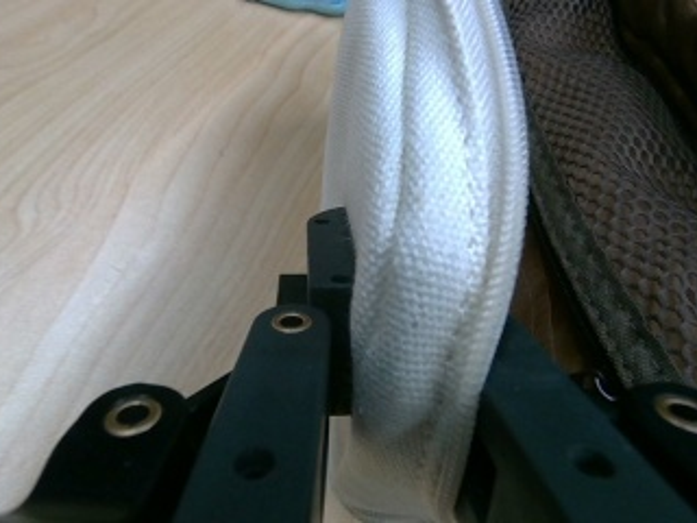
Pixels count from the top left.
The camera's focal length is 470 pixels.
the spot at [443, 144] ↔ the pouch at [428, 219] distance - 1.2 centimeters
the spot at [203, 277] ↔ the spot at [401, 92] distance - 14.1 centimeters
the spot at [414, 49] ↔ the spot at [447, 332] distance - 4.6 centimeters
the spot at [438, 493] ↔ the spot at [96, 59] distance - 27.0 centimeters
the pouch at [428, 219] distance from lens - 7.2 centimeters
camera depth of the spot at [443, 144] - 7.3 centimeters
